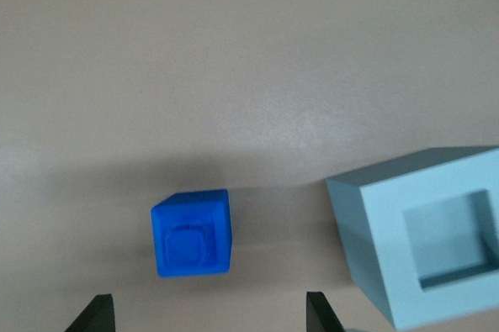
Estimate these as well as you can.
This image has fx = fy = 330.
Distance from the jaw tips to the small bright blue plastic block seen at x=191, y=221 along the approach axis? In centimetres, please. 4.4
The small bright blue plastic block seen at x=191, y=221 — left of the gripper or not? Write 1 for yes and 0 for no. 1
